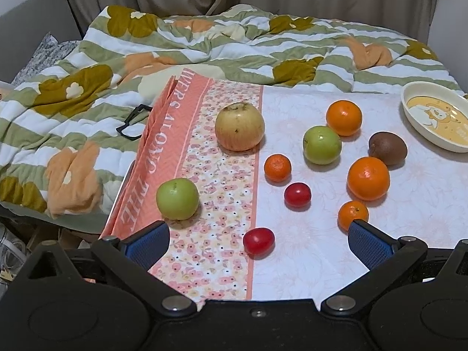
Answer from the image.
Query: Tell me which of the red cherry tomato near (259, 240) and the brown kiwi is more distant from the lens. Answer in a sentence.
Result: Between the red cherry tomato near (259, 240) and the brown kiwi, the more distant from the lens is the brown kiwi.
Query: the depth at the green apple near (176, 196)? Answer in a sentence.
Result: The scene depth at the green apple near (176, 196) is 308 millimeters.
Query: 20 millimeters of clearance, enough for the red cherry tomato near (259, 240)?
Result: No
